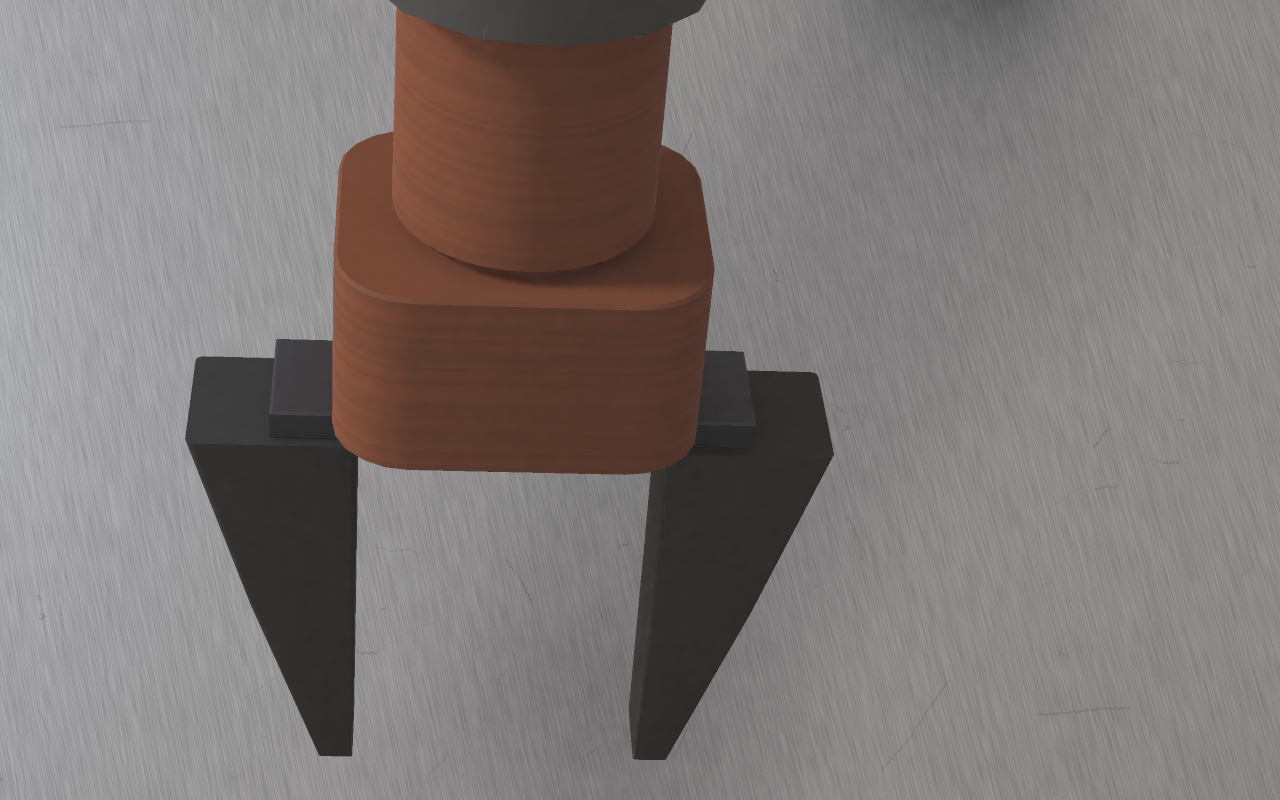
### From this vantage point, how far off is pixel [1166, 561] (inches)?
The camera is 32.7 in from pixel [1166, 561].

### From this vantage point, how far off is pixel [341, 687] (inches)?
The camera is 19.5 in from pixel [341, 687].

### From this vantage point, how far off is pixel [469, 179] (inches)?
The camera is 16.4 in from pixel [469, 179].

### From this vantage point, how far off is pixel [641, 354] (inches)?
The camera is 16.9 in from pixel [641, 354].

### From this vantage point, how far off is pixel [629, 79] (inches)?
The camera is 16.1 in from pixel [629, 79].

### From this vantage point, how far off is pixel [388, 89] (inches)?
The camera is 34.2 in from pixel [388, 89].

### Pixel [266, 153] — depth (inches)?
The depth is 34.0 in.

